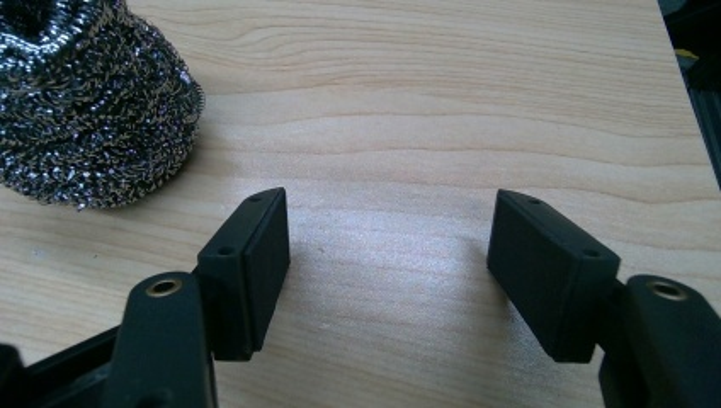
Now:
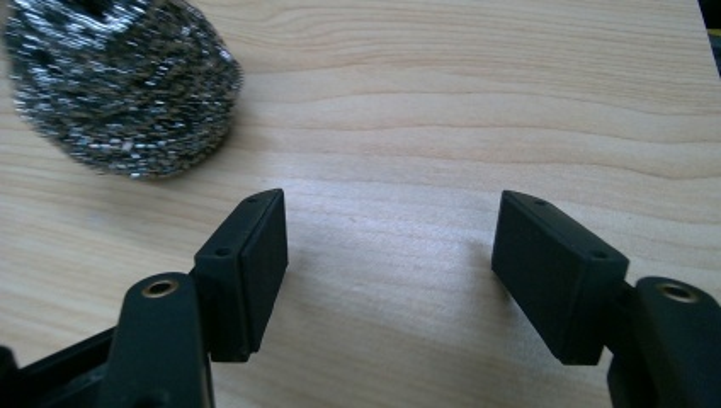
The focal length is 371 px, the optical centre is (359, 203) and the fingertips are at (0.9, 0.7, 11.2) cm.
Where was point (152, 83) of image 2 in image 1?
[96, 107]
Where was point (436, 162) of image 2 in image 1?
[409, 187]
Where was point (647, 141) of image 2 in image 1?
[622, 165]
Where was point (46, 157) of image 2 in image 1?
out of view
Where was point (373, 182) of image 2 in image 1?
[343, 209]
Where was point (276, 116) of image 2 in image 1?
[242, 139]
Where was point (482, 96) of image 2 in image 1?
[456, 118]
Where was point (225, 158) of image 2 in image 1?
[186, 185]
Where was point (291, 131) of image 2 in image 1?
[258, 155]
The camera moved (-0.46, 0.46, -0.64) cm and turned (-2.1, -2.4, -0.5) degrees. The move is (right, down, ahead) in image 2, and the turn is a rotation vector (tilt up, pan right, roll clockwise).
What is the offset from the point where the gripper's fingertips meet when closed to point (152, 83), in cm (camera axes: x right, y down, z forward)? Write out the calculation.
Match in image 1: (96, 107)
Lens distortion: small
Without the rotation = (96, 107) rotated by (2.1, 2.4, 0.5) degrees = (117, 93)
Disparity in x = 117 - 152 = -35 px
Pixels from centre = 117 - 359 = -242 px
Depth = (focal length * move right - pixels from centre * move ahead) / disparity = (371 * (-0.46) - (-242) * (-0.64)) / (-35) = (-170.66 - 154.88) / (-35) = -325.54 / (-35) = 9.3 cm
Right of the camera = (x - centre x) * depth / focal length = (152 - 359) * 9.3 / 371 = -5.2 cm
Down from the camera = (y - centre y) * depth / focal length = (83 - 203) * 9.3 / 371 = -3.0 cm
From the fingertips = (right, down, depth) - fingertips = (-5.2, -3.0, 9.3) - (0.9, 0.7, 11.2) = (-6.1, -3.7, -1.9) cm
Between the fingers? no
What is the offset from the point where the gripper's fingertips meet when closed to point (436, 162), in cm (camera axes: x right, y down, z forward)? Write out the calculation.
Match in image 1: (409, 187)
Lens distortion: small
Without the rotation = (409, 187) rotated by (2.1, 2.4, 0.5) degrees = (425, 174)
Disparity in y = 174 - 162 = 12 px
Pixels from centre = 174 - 203 = -29 px
Depth = (focal length * move down - pixels from centre * move ahead) / disparity = (371 * 0.46 - (-29) * (-0.64)) / 12 = (170.66 - 18.56) / 12 = 152.1 / 12 = 12.7 cm
Right of the camera = (x - centre x) * depth / focal length = (436 - 359) * 12.7 / 371 = 2.6 cm
Down from the camera = (y - centre y) * depth / focal length = (162 - 203) * 12.7 / 371 = -1.4 cm
From the fingertips = (right, down, depth) - fingertips = (2.6, -1.4, 12.7) - (0.9, 0.7, 11.2) = (1.7, -2.1, 1.5) cm
Between the fingers? no
